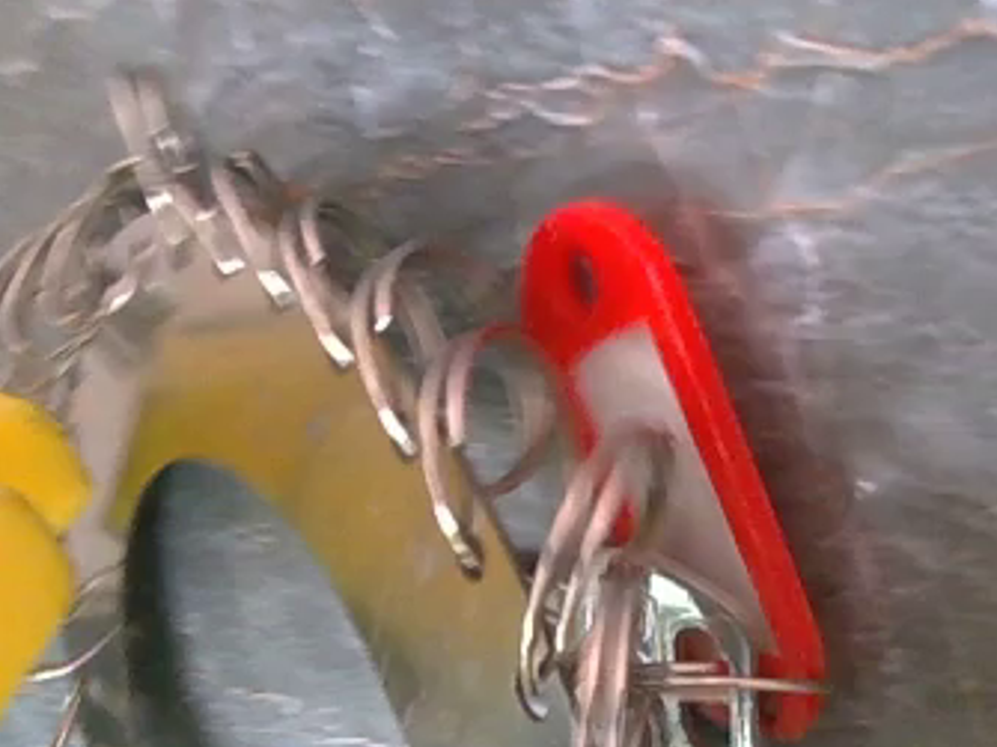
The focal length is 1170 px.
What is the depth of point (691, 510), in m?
0.094
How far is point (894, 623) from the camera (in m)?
0.095
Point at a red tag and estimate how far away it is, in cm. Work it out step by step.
Pixel: (605, 305)
Endpoints: (559, 213), (777, 673)
Apparent span = sqrt((777 - 559)**2 + (673 - 213)**2) = 509 px
Actual span ~ 4.2 cm
Depth = focal length * actual span / apparent span = 1170 * 4.2 / 509 = 9.7 cm
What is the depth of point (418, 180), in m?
0.114
